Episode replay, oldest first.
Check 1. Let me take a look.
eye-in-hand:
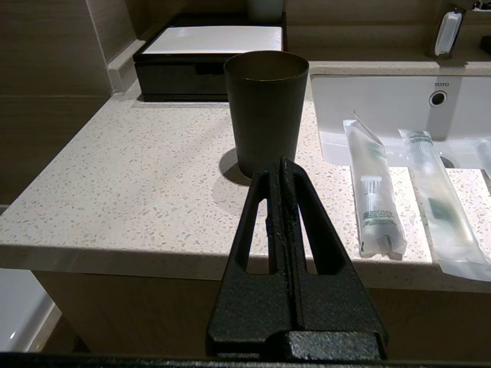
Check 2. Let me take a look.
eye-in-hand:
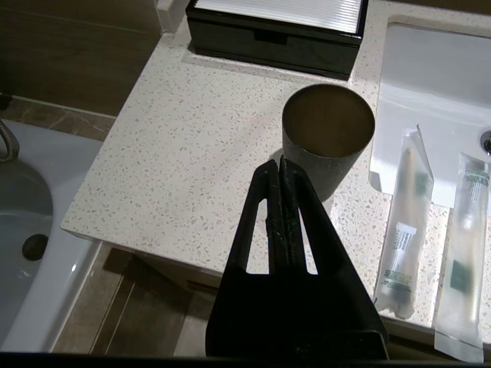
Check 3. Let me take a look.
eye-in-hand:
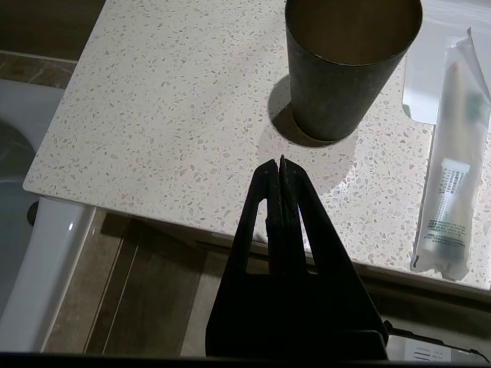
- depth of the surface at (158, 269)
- 81.3 cm.
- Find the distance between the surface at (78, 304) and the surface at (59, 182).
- 34.5 cm.
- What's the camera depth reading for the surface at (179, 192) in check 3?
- 29.0 cm.
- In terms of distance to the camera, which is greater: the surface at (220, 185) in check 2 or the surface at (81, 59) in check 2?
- The surface at (81, 59) in check 2.
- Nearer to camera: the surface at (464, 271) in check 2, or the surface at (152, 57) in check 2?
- The surface at (464, 271) in check 2.
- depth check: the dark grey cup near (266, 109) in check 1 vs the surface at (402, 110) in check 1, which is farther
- The surface at (402, 110) in check 1.
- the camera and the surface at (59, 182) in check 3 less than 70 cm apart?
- Yep.
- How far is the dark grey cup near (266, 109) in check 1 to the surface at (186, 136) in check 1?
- 16.4 cm.
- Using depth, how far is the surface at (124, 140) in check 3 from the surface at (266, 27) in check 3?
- 18.0 cm.
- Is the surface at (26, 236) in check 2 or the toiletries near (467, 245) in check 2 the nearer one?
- The toiletries near (467, 245) in check 2.
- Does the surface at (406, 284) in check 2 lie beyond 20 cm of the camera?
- Yep.
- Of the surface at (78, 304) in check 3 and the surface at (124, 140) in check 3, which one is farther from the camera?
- The surface at (78, 304) in check 3.
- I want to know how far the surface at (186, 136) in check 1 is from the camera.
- 43.2 cm.
